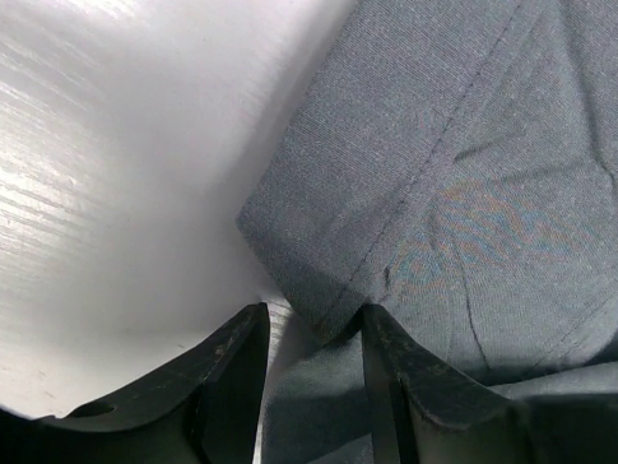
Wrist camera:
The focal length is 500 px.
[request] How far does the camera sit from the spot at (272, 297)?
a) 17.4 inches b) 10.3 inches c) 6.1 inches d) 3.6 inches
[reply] c
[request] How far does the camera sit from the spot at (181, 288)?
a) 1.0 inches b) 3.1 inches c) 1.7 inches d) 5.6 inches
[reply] d
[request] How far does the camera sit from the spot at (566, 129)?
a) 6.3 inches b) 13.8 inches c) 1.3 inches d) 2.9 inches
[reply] a
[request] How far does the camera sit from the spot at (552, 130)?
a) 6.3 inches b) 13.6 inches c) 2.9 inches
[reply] a
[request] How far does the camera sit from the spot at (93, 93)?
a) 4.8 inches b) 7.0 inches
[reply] a
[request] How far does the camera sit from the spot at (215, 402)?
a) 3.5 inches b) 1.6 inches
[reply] a
